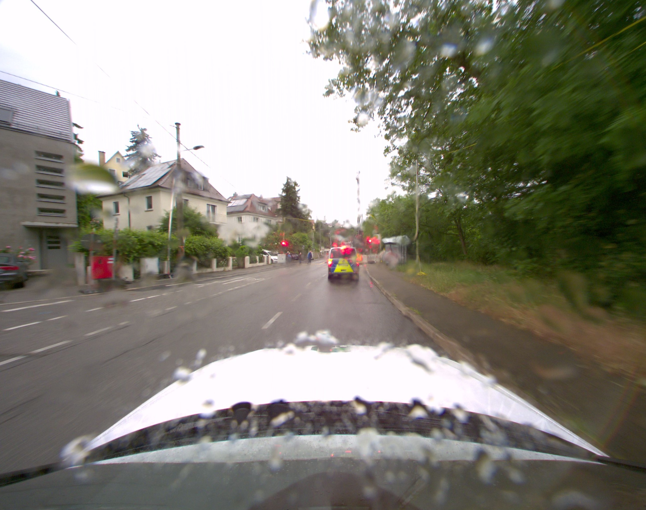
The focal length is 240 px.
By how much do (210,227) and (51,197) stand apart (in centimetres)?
1082

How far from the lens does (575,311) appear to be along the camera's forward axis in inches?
172

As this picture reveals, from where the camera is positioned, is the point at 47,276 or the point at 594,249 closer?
the point at 594,249

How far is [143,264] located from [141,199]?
1694cm

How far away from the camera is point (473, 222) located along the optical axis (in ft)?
27.7

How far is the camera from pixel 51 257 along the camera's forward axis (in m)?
14.7

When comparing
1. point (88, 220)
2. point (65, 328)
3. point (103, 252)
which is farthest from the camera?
point (88, 220)

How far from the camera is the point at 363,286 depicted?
11.1m

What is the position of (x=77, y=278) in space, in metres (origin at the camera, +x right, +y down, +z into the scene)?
(-11.71, 1.16, 11.34)

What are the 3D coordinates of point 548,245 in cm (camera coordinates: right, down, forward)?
(536, -18, 588)

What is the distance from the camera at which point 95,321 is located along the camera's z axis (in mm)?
5278

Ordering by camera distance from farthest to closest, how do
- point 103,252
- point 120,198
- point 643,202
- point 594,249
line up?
point 120,198 > point 103,252 > point 594,249 > point 643,202

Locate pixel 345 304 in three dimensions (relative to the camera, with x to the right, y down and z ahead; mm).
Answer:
(529, 1489, 7176)

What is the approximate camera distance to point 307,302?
7377 mm

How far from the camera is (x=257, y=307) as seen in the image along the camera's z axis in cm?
669

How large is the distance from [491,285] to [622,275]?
2399 mm

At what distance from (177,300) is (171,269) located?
28.4 ft

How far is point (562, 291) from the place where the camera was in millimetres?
5028

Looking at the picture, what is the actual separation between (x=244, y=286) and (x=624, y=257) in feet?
36.0

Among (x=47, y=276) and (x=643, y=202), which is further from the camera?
(x=47, y=276)

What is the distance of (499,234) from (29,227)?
76.8 ft

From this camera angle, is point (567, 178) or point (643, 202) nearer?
point (643, 202)

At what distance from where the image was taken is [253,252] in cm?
2680
